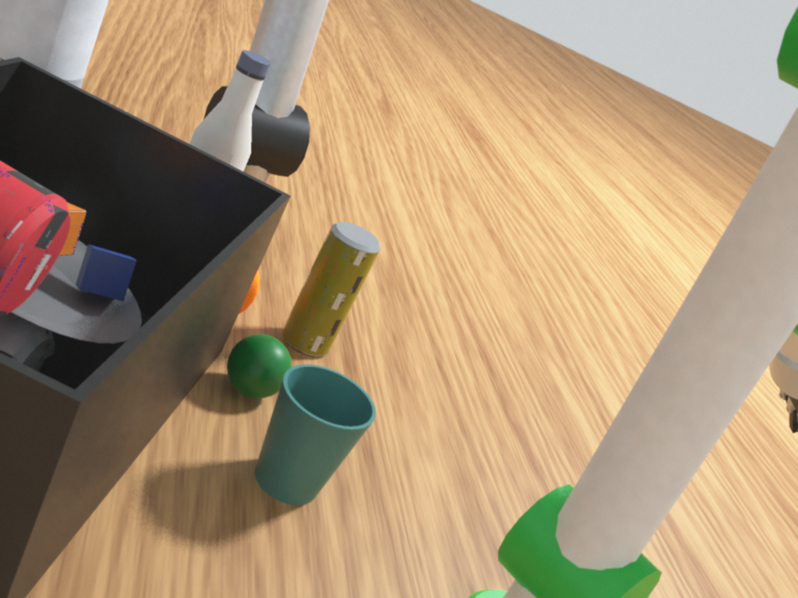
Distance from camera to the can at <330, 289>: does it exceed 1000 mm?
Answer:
no
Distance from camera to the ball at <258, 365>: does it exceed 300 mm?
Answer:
yes
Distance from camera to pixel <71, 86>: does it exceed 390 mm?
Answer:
yes
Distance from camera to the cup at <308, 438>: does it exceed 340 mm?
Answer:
yes
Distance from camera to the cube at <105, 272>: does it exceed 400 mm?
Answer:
yes
